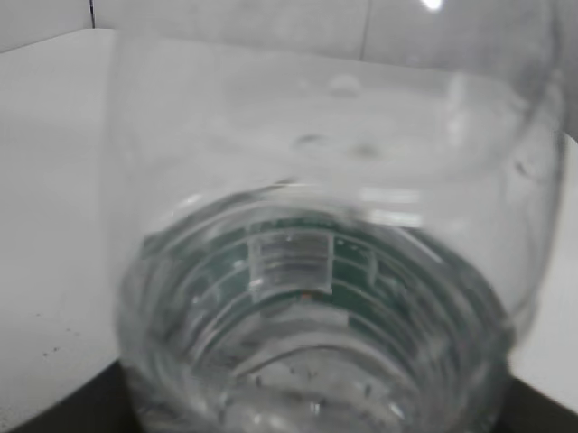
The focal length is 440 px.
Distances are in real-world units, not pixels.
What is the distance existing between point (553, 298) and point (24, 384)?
0.708 ft

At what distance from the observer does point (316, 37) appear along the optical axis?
59.4cm

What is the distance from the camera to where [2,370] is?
14.5 cm

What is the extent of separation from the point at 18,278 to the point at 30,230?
0.04m

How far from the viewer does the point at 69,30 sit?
1.963 feet

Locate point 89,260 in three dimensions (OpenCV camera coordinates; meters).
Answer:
(-0.089, 0.026, 0.199)

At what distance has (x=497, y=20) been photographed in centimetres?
56.9

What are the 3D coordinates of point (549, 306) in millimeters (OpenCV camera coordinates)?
(117, 47, 202)

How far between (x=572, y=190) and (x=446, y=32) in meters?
0.34

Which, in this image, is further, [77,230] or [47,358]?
[77,230]

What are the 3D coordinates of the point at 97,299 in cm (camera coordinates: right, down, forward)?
(-7.7, 3.9, 17.9)

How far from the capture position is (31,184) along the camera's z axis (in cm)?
25.0

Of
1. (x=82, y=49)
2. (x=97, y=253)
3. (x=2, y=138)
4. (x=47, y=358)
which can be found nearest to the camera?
(x=47, y=358)

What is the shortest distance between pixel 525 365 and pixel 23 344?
0.18 meters

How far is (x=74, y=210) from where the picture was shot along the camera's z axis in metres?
0.23

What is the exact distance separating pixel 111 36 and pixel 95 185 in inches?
16.70

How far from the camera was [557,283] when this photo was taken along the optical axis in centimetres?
21.6

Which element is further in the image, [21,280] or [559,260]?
[559,260]

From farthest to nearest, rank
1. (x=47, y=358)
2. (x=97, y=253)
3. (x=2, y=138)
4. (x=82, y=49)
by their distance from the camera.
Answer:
(x=82, y=49), (x=2, y=138), (x=97, y=253), (x=47, y=358)

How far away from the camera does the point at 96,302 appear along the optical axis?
177 mm

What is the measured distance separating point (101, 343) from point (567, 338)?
18.3 centimetres

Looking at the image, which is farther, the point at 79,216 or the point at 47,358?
the point at 79,216

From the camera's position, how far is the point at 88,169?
27.3cm
